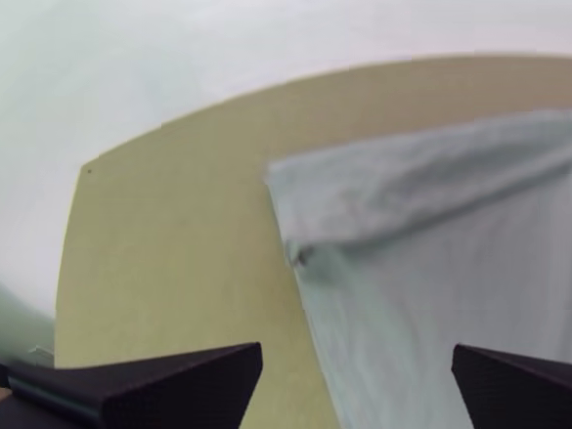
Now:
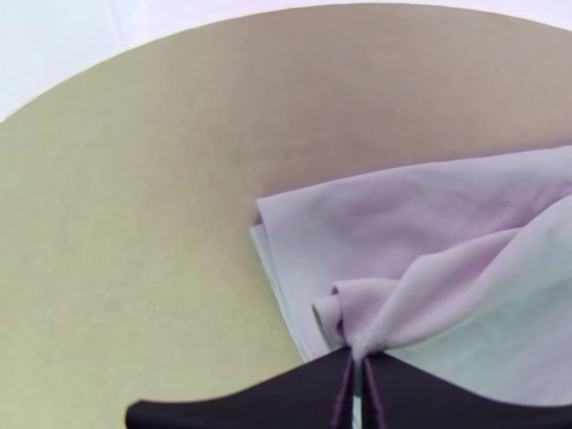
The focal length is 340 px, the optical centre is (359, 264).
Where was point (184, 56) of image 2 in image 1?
[242, 108]
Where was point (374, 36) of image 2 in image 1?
[356, 87]
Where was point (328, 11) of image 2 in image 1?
[328, 77]
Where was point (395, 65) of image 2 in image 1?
[367, 100]
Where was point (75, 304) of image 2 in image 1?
[165, 221]
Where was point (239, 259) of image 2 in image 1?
[260, 196]
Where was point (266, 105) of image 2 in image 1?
[286, 128]
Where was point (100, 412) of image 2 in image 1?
[159, 276]
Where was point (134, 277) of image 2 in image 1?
[202, 206]
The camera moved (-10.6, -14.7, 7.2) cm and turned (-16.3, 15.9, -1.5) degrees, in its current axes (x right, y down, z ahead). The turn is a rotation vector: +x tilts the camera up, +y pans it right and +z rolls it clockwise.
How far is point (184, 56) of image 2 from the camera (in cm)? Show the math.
In image 1: (242, 108)
Lens distortion: too large to triangulate
Estimated depth ≈ 18.5 cm
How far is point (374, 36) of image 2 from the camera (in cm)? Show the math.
In image 1: (356, 87)
Lens distortion: too large to triangulate
Estimated depth ≈ 22.9 cm
